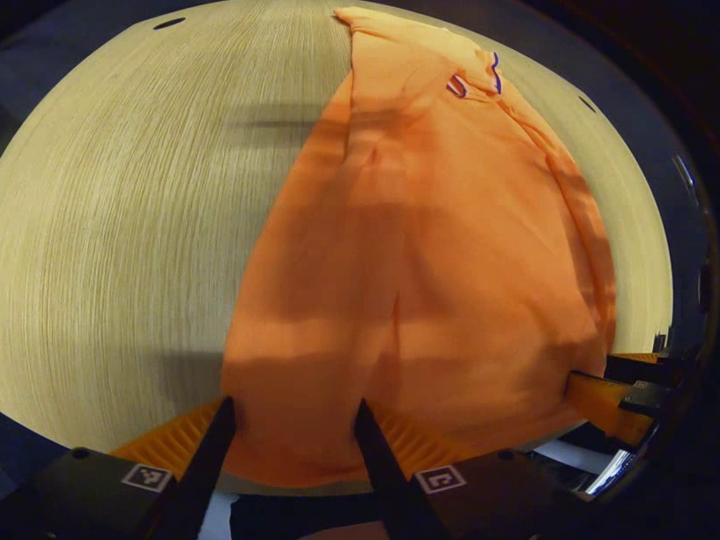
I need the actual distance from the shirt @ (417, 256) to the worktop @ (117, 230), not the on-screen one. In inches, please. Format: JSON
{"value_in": 7.2}
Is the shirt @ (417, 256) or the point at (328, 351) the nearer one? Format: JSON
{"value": "point at (328, 351)"}
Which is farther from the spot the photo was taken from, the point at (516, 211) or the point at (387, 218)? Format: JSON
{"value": "point at (516, 211)"}
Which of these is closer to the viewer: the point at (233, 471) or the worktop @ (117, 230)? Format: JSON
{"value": "point at (233, 471)"}
